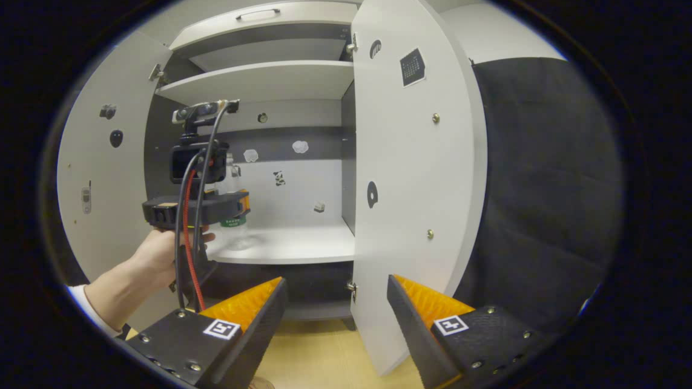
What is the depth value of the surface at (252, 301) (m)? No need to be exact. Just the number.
0.09
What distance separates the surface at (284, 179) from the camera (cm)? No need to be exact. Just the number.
59
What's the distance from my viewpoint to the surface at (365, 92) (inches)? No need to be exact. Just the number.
11
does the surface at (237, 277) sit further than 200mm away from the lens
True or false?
true
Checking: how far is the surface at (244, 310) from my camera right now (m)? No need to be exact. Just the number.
0.08
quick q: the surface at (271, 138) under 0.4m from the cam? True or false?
false
